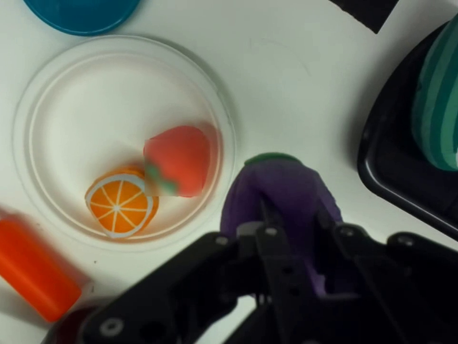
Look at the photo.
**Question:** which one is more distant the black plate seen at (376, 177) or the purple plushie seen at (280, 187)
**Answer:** the black plate

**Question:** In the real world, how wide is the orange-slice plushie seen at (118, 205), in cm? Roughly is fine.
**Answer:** 4 cm

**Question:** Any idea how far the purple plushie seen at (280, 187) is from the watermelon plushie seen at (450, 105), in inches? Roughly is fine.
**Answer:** 7 in

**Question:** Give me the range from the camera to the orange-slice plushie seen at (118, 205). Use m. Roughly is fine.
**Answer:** 0.26 m

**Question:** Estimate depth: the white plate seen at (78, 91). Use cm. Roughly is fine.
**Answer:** 29 cm

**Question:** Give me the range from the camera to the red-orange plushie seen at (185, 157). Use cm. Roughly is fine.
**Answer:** 26 cm

